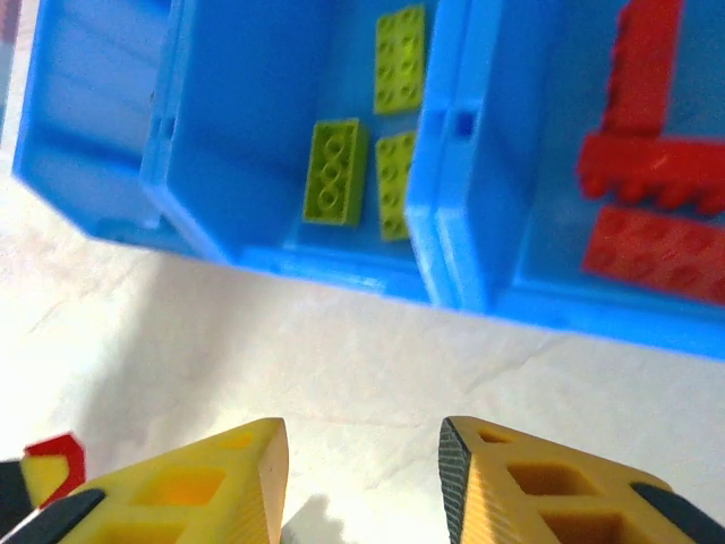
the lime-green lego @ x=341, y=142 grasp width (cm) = 4
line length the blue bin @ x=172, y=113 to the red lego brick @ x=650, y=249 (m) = 0.24
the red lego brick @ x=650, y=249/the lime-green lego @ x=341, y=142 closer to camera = red lego brick
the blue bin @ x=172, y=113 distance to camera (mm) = 223
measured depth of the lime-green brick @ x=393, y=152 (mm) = 271
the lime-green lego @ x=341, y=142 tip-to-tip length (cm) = 6
